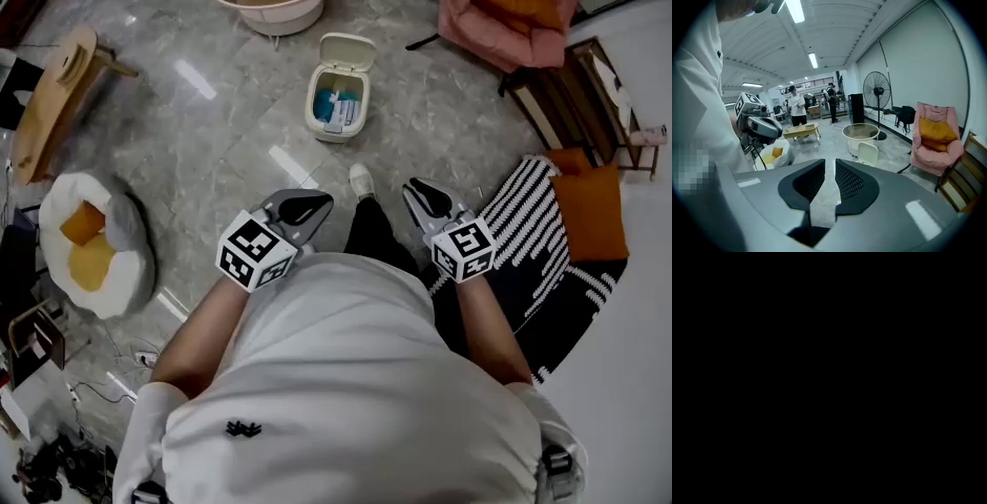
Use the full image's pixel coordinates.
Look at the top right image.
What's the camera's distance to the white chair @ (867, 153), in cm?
57.0
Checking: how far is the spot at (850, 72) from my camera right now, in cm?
339.9
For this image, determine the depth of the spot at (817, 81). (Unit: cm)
495.4
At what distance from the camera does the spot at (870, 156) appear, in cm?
54.8
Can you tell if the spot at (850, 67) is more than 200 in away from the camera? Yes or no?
no
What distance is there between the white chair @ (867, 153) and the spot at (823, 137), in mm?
1615
